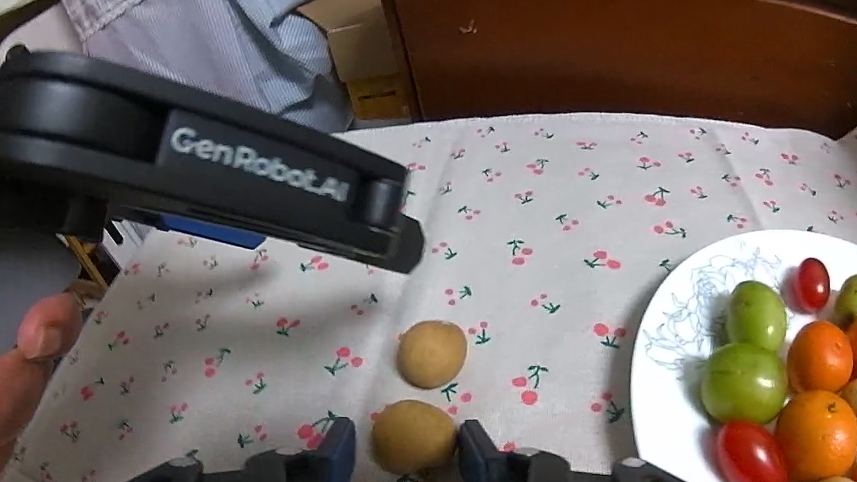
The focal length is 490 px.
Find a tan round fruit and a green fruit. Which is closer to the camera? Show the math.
Tan round fruit: pixel (431, 355), depth ≈ 18.2 cm
Green fruit: pixel (743, 378), depth ≈ 13.0 cm
Depths: 13.0 < 18.2
Answer: green fruit
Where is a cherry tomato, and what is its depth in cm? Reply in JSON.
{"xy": [750, 458], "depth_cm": 11.9}
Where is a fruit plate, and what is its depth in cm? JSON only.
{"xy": [689, 305], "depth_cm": 17.7}
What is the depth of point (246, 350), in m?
0.233
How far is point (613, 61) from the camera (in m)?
0.309
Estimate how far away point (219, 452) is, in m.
0.194
